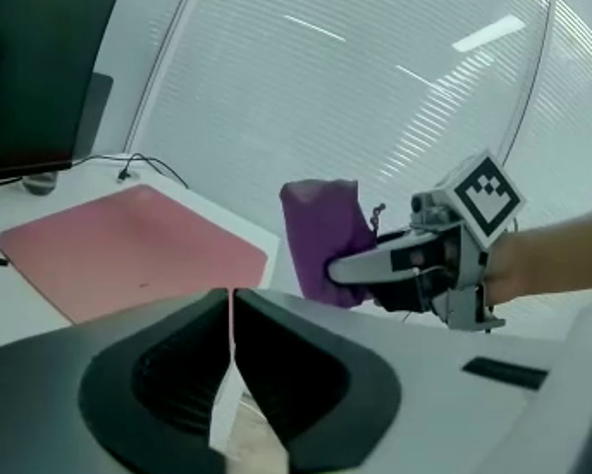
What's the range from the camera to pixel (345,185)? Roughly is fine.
The depth is 0.26 m.
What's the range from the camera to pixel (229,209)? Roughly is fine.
The depth is 0.85 m.
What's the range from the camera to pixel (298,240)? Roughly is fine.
The depth is 0.26 m.
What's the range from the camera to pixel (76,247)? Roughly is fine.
The depth is 0.34 m.
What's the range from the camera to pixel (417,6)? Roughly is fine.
The depth is 0.58 m.
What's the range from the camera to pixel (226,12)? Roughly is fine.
The depth is 0.59 m.
